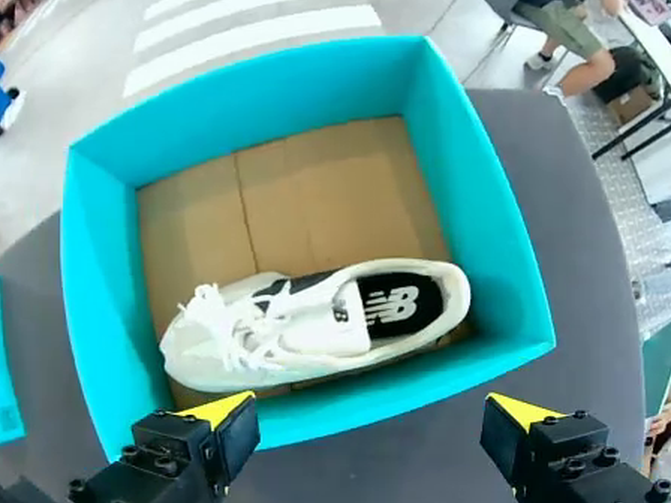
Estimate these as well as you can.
| depth at point <557, 217> | 35.9 centimeters |
| spatial distance point <342, 125> to point <557, 217> | 31.6 centimeters |
| point <545, 141> range from camera | 38.4 centimeters |
| range point <545, 141> to point <509, 178> | 11.4 centimeters |
| camera depth of point <509, 178> | 37.0 centimeters |
